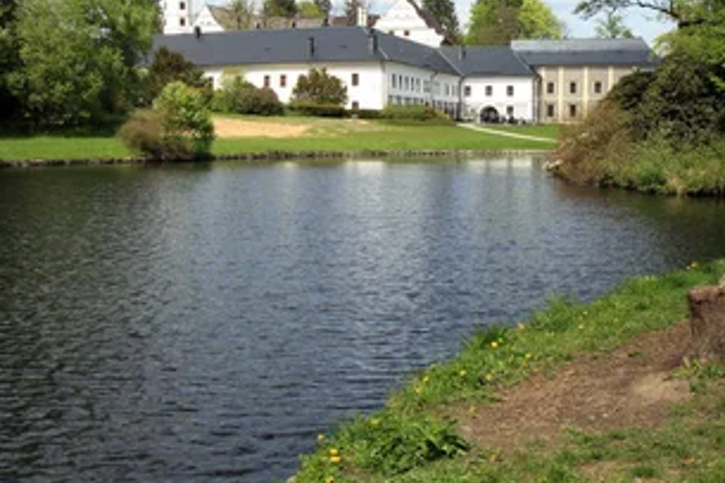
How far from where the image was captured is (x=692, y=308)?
8.13 meters

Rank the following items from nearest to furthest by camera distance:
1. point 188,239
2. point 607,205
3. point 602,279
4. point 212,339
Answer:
point 212,339, point 602,279, point 188,239, point 607,205

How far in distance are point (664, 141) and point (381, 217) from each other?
13994mm

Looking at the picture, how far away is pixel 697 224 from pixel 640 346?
17.0 m

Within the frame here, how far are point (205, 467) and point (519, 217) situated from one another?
19354 mm

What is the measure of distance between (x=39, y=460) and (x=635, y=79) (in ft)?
109

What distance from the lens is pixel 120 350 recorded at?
42.6ft

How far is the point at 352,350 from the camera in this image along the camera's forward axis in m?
12.8

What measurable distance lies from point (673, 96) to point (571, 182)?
588 centimetres

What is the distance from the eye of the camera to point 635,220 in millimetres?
26233

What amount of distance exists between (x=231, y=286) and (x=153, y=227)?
8.51 m

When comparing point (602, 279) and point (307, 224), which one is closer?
point (602, 279)

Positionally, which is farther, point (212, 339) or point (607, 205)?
point (607, 205)

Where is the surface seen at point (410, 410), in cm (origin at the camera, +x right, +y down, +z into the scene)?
(45, 156, 877)

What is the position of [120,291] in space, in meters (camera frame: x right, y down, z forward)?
(-4.32, 0.87, 16.83)

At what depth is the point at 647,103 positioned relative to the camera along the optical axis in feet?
119

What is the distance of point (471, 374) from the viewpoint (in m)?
9.51

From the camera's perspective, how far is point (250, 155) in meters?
55.1

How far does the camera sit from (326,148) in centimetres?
6014

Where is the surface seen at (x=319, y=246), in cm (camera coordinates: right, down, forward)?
(-100, 9, 2201)

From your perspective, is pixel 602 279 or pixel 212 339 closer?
pixel 212 339

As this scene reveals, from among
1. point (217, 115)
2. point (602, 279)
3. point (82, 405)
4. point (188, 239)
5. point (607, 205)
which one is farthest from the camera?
point (217, 115)

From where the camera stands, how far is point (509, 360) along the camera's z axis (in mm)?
9895
